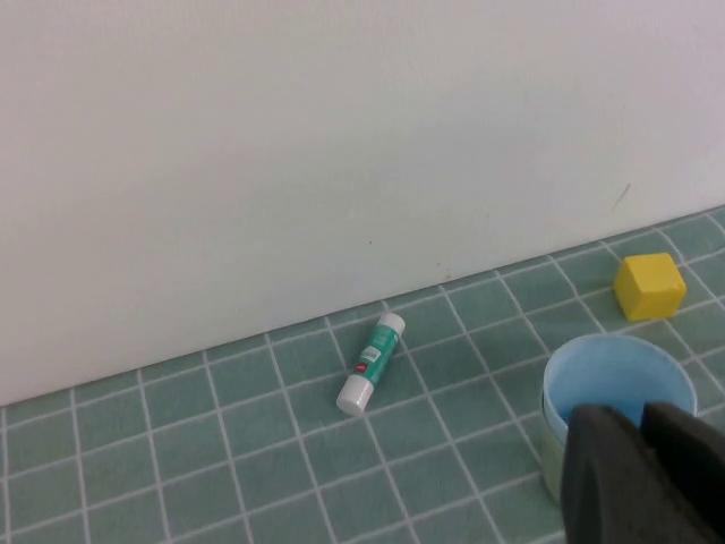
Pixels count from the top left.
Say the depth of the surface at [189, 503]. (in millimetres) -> 450 mm
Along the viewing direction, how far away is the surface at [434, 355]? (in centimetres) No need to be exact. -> 52 cm
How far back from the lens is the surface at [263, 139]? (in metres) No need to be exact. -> 0.40 m
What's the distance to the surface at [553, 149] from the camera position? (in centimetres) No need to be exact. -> 48 cm
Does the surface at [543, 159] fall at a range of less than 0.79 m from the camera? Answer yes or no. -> yes
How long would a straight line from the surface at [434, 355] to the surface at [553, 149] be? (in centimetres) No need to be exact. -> 17 cm
